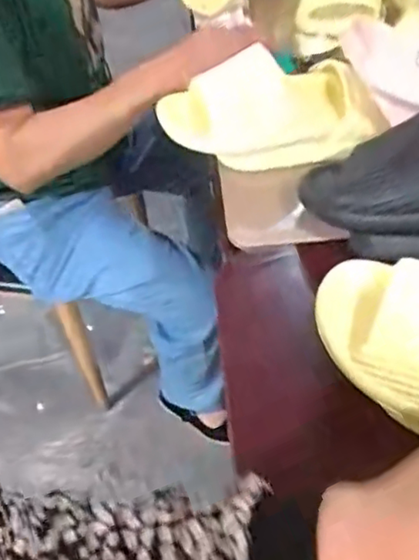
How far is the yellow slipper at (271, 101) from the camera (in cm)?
65.9
